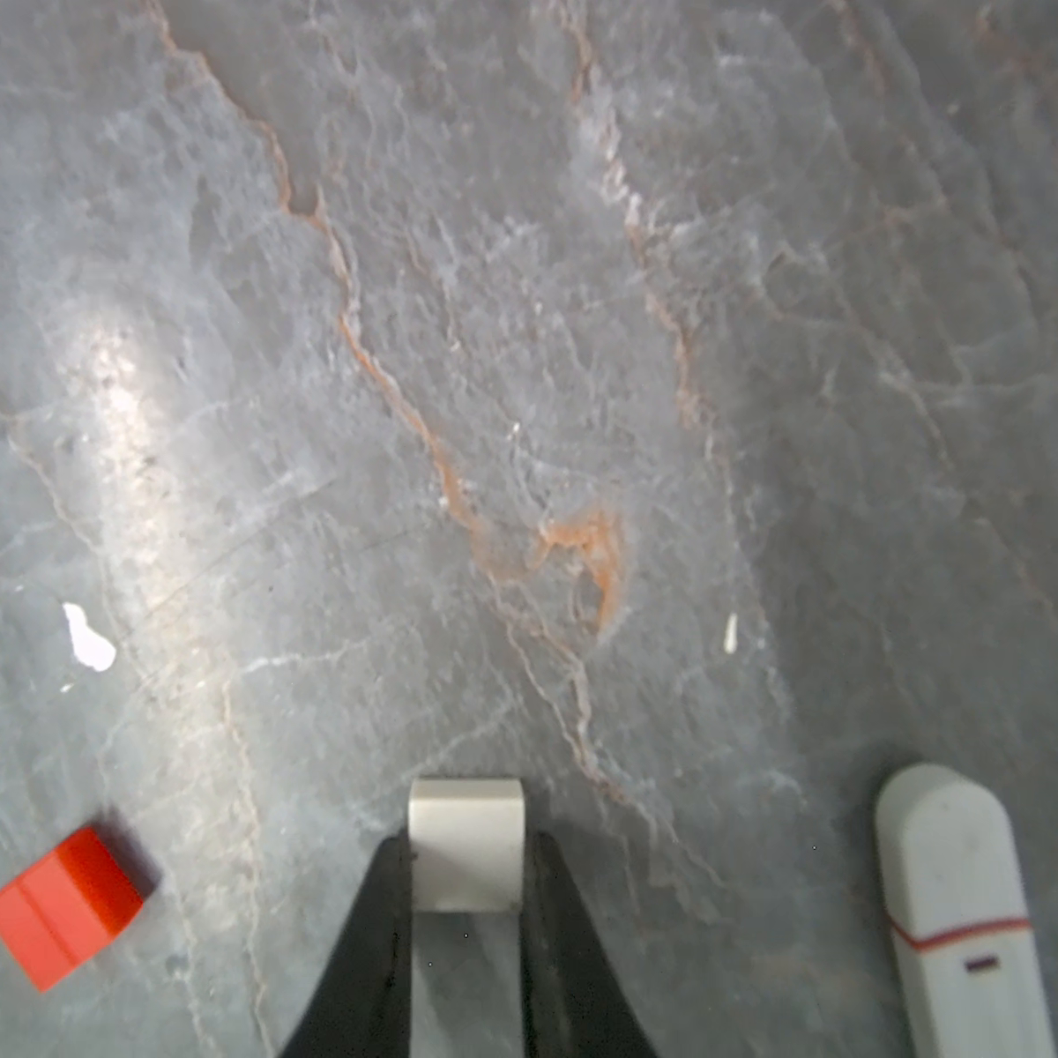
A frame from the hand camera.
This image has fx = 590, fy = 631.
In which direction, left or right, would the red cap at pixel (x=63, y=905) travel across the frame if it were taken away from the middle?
left
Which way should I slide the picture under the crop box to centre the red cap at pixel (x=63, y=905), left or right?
right
